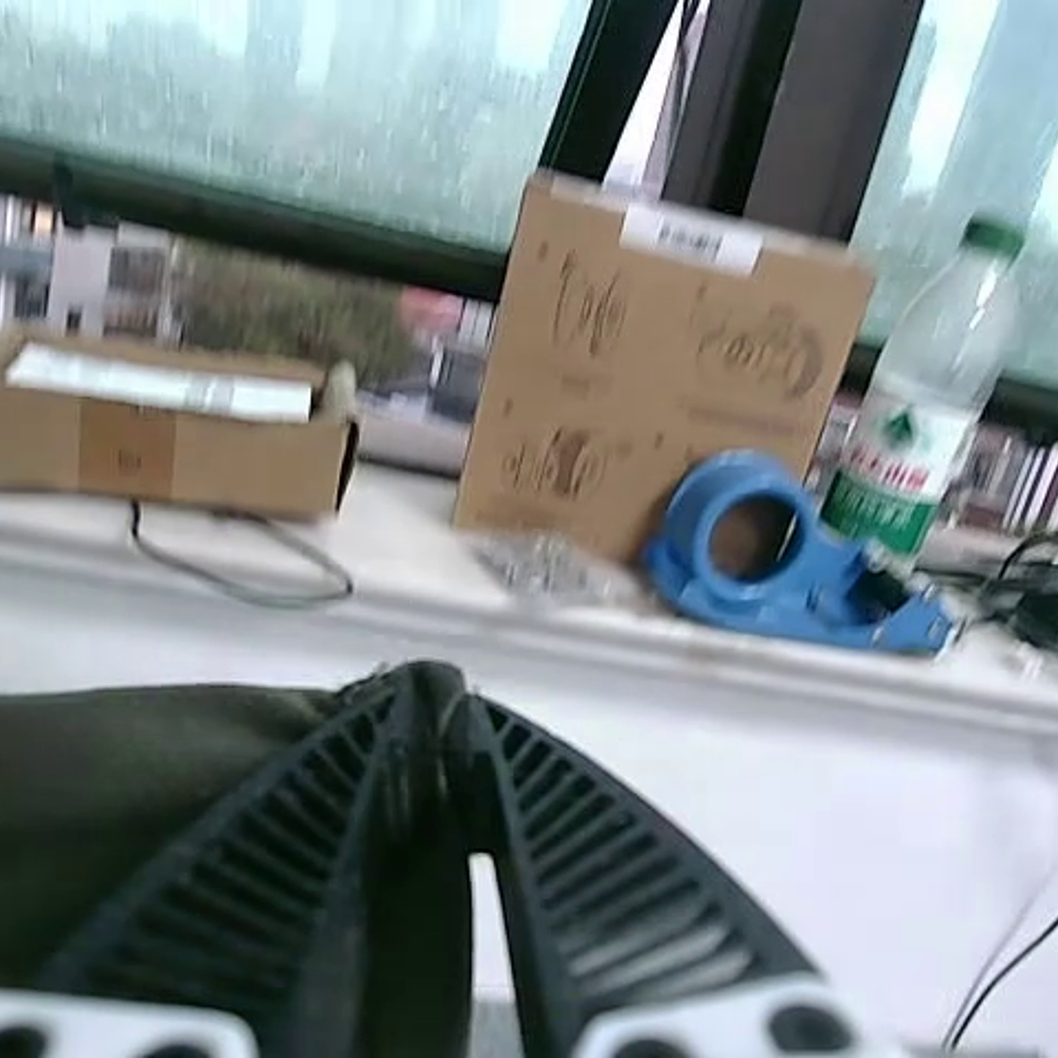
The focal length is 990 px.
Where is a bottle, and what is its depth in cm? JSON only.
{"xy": [924, 422], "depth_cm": 53.7}
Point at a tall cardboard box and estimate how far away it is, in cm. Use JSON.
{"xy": [660, 364], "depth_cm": 52.9}
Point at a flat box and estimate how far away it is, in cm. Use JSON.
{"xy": [142, 422], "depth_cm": 46.0}
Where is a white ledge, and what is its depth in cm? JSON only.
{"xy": [397, 583], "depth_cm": 48.0}
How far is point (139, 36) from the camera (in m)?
0.83
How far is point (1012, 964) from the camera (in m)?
0.65
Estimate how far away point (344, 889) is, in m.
0.09
